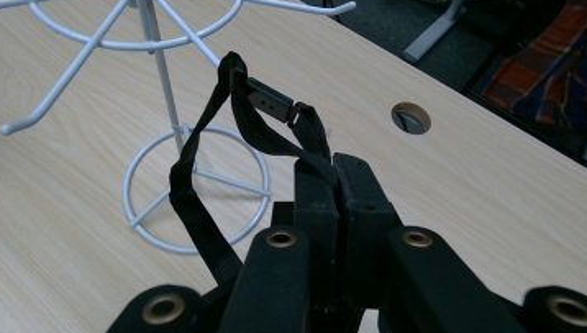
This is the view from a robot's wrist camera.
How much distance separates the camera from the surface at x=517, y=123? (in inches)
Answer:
42.8
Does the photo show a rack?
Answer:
yes
